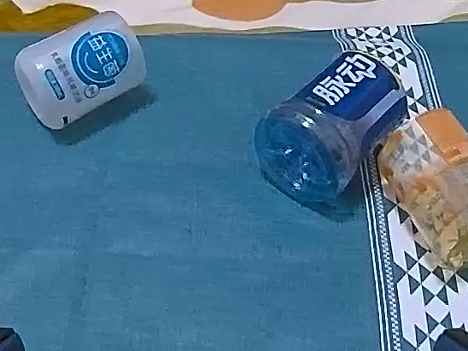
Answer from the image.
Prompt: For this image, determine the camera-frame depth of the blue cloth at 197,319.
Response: 34.7 cm

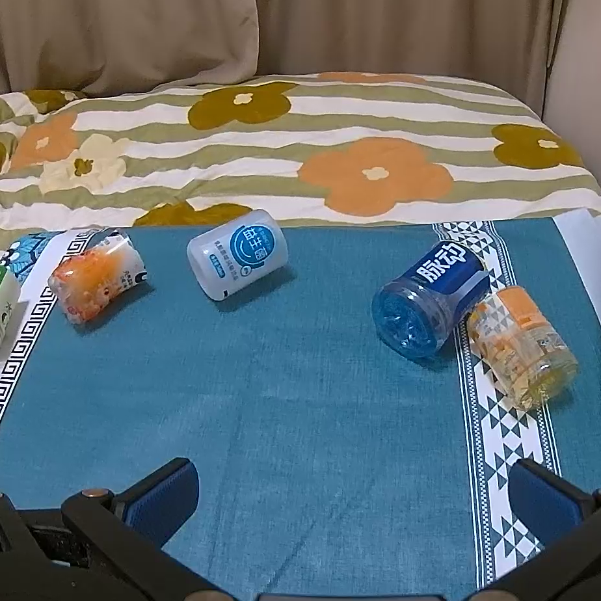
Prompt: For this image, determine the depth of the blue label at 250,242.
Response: 40.2 cm

